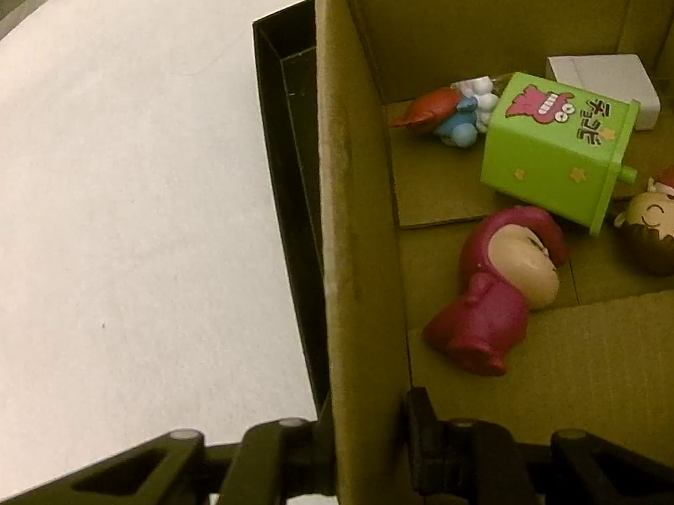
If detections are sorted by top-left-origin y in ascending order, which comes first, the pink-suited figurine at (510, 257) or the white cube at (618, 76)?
The white cube

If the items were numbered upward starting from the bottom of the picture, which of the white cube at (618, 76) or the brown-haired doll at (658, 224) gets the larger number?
The white cube

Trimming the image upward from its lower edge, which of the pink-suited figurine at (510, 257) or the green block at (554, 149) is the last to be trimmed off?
The green block

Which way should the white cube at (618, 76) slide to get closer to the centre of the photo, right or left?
Left

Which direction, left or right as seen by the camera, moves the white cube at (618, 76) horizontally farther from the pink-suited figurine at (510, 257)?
Right

